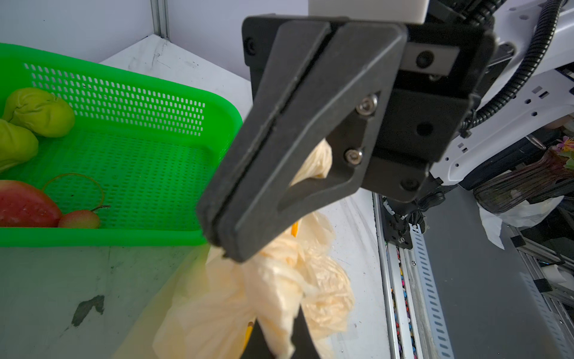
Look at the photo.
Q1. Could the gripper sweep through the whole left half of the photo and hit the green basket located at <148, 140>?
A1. yes

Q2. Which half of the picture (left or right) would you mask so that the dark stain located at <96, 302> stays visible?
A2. right

